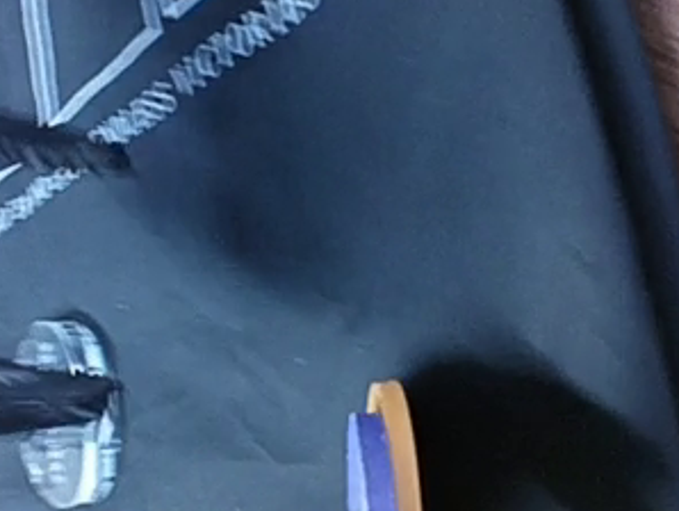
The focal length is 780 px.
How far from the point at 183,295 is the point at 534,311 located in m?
0.097

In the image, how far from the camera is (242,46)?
0.160m

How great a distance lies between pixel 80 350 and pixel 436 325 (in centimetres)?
13.4

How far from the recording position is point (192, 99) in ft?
0.576

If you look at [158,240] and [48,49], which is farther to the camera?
[48,49]

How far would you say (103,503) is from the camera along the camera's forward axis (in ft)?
0.741

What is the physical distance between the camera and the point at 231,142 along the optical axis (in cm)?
16.6

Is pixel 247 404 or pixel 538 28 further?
pixel 247 404

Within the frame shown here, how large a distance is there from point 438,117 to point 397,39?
0.053 ft

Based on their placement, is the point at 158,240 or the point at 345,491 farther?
the point at 158,240

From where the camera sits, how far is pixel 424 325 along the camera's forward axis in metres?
0.132

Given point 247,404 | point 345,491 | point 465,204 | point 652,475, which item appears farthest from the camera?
point 247,404

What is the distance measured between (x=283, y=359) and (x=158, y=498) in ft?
0.240

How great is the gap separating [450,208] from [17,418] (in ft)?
0.277

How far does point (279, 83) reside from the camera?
0.154 metres

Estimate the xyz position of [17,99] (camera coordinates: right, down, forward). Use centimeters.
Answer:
(-11.4, -5.3, 25.3)

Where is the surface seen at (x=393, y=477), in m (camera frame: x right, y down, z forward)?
(0.007, 0.030, 0.100)

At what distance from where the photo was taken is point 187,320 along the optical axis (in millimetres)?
186

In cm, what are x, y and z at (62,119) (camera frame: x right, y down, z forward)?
(-8.6, -4.1, 22.6)

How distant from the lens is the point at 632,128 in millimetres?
104

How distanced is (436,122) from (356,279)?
0.034 metres

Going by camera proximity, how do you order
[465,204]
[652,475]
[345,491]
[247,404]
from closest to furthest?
[652,475], [465,204], [345,491], [247,404]

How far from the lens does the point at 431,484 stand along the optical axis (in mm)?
132
